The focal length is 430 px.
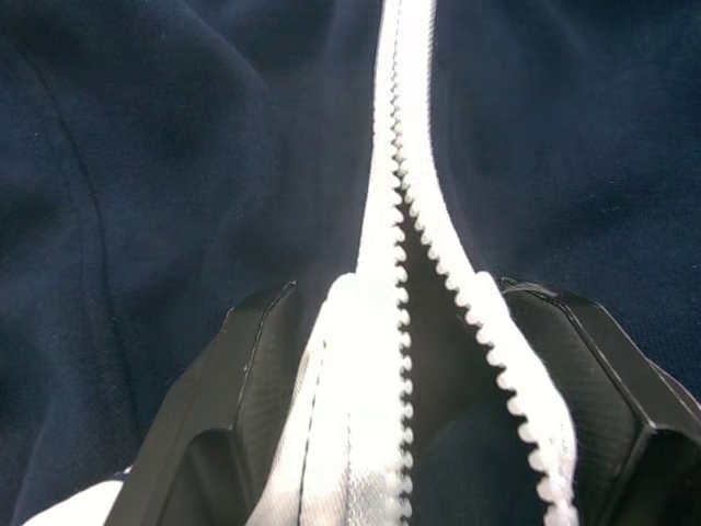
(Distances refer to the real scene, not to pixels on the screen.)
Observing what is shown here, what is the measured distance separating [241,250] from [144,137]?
40mm

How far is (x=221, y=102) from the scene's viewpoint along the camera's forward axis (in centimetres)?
11.7

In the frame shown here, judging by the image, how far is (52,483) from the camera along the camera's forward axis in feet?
0.258

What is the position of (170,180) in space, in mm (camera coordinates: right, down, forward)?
(-45, -21, 109)

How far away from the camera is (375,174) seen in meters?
0.100

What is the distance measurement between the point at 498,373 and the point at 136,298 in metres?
0.077

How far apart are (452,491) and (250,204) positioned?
7.6cm

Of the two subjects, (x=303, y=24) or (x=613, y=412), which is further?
(x=303, y=24)

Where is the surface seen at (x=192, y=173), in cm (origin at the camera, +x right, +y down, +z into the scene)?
(-4.0, -2.3, 11.0)

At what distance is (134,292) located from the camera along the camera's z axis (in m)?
0.095

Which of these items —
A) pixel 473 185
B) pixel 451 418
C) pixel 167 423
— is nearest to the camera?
pixel 167 423

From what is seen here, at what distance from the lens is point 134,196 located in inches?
4.17

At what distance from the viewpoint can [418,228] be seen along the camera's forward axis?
0.088m

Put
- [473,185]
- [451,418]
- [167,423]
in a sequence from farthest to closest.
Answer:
[473,185] > [451,418] > [167,423]

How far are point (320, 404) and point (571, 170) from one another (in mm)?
88

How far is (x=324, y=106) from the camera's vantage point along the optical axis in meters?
0.124

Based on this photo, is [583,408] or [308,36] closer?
[583,408]

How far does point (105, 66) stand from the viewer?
0.110 meters

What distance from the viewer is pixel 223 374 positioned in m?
0.066

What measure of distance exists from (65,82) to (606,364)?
137 millimetres

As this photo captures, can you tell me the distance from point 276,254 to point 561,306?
63 millimetres

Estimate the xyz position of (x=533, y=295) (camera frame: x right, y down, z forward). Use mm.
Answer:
(35, 6, 82)

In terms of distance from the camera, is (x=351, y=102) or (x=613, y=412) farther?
(x=351, y=102)
